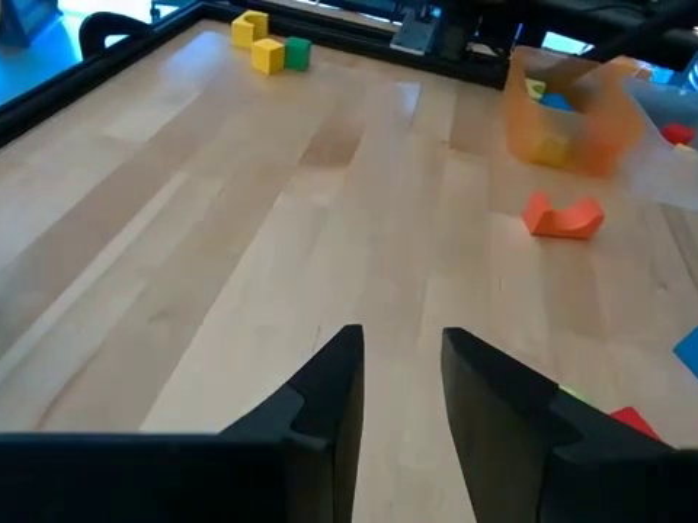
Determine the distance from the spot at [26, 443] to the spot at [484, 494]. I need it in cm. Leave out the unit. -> 7.0
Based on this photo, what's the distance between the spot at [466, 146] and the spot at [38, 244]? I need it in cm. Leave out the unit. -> 42.1
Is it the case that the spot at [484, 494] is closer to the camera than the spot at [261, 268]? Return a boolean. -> True
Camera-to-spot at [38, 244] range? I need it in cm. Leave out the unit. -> 33.0
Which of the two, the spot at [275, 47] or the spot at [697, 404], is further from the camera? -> spot at [275, 47]
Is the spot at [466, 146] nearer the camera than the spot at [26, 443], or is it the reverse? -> spot at [26, 443]
